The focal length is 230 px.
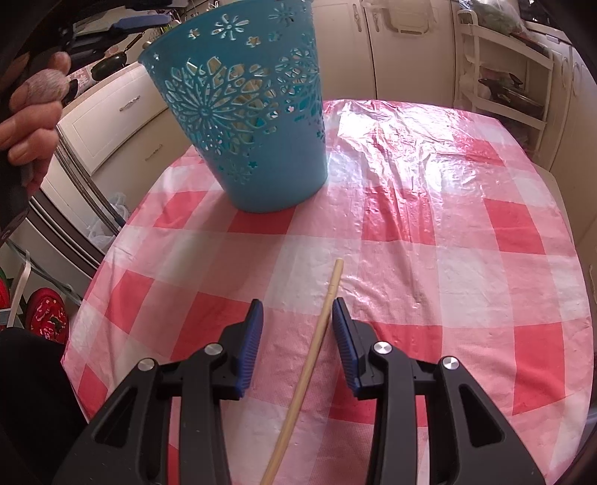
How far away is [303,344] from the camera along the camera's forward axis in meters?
0.119

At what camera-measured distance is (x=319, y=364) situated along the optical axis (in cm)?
11.1

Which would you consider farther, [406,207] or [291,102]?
[406,207]

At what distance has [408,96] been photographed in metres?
0.764

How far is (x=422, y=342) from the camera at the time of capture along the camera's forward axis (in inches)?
4.05

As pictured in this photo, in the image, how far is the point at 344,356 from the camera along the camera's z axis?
86 mm

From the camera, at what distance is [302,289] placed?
14.0 cm

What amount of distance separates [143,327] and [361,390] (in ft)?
0.547

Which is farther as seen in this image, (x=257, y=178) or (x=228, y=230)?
(x=228, y=230)

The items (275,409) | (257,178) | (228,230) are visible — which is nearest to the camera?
(275,409)

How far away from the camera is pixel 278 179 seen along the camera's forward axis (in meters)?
0.161

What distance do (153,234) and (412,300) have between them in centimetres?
24.3

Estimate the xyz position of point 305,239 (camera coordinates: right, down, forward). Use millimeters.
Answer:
(5, -7, 163)

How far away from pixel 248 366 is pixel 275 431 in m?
0.051

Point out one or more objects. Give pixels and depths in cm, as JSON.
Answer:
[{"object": "single chopstick", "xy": [317, 343], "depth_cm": 11.8}, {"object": "bench", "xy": [429, 187], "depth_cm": 16.6}]

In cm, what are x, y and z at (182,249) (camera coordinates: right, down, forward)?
(-10.3, -0.1, 18.6)

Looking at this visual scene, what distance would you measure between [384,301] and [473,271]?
6.6 cm

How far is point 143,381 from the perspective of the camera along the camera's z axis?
0.054 metres
